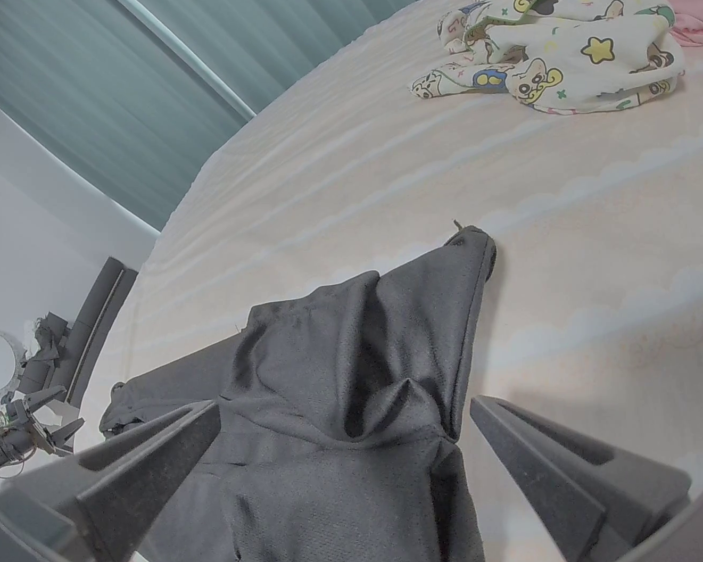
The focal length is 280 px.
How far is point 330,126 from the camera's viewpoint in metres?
0.414

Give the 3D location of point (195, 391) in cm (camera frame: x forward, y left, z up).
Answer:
(23.2, 14.9, -10.8)

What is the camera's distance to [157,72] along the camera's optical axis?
3.595 feet

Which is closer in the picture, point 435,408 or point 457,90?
point 435,408

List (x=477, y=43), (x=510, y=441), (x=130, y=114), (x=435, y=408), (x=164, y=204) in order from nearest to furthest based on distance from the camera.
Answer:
(x=510, y=441)
(x=435, y=408)
(x=477, y=43)
(x=130, y=114)
(x=164, y=204)

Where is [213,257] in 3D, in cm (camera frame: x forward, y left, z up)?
(42.5, 22.9, 3.7)

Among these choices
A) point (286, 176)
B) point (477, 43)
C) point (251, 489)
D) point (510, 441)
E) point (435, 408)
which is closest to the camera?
point (510, 441)

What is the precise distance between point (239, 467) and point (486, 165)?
0.285 metres

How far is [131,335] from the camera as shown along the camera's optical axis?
550 millimetres

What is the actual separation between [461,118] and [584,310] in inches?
8.14

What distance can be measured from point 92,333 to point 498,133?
2.499 meters

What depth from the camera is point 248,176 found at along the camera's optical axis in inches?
21.69

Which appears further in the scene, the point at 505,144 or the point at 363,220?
the point at 363,220

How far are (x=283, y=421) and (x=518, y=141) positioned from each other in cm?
25.6

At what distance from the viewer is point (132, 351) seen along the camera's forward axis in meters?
0.482

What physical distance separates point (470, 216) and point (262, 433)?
204 millimetres

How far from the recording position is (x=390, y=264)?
19.7 cm

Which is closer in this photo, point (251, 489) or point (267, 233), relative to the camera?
point (251, 489)

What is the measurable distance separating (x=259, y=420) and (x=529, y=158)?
0.854ft

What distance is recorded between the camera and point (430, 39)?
0.392 metres

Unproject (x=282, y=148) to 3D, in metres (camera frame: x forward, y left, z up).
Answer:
(0.516, 0.140, 0.270)

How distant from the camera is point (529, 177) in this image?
0.525 feet

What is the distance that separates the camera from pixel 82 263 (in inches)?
65.75
